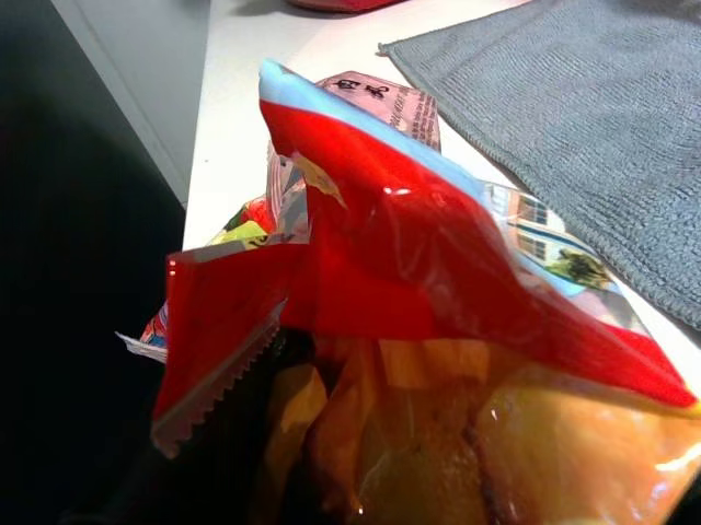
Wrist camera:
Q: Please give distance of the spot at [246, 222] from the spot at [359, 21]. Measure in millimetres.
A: 192 millimetres
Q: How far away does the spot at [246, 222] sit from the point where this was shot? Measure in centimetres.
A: 14.2 centimetres
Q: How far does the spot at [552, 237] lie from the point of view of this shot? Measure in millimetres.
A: 102 millimetres
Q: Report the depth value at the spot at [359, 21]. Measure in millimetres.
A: 272 millimetres
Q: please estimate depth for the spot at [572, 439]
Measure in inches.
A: 2.4 inches
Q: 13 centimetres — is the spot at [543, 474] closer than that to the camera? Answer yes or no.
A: yes
